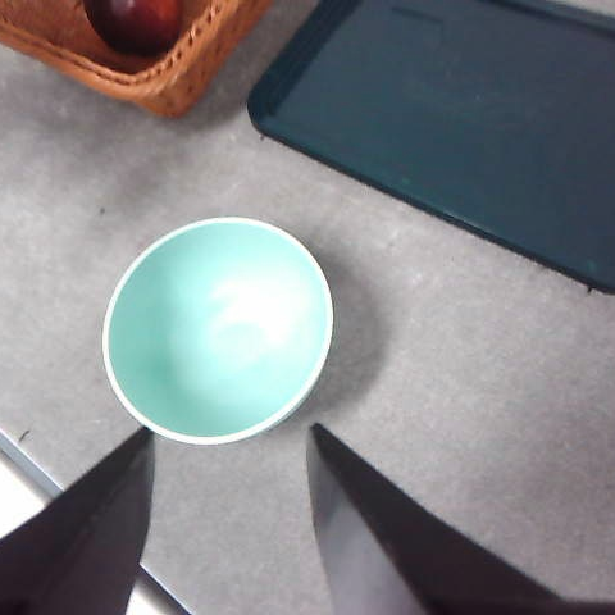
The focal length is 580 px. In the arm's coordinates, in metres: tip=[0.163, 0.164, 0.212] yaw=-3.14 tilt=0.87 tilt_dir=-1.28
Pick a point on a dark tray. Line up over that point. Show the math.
Dark tray: at (474, 128)
Going straight down, the gripper lands at: (347, 528)
Gap right in the picture ≈ 0.094 m
Gap up in the picture ≈ 0.223 m
Picture right, in the arm's axes = (cos(yaw), sin(yaw)) = (cos(-3.14), sin(-3.14)) = (-1.000, -0.002)
Picture up, in the arm's axes = (-sin(yaw), cos(yaw)) = (0.002, -1.000)
Move = gap right · picture right + gap up · picture up = 0.094 · (-1.000, -0.002) + 0.223 · (0.002, -1.000) = (-0.094, -0.223) m
Goal = tip + move = (0.163, 0.164) + (-0.094, -0.223) = (0.069, -0.059) m
Length of the move = √((-0.094)² + (-0.223)²) = 0.242 m
Lined up already (within 0.02 m)? 0.242 ≥ 0.02, so no
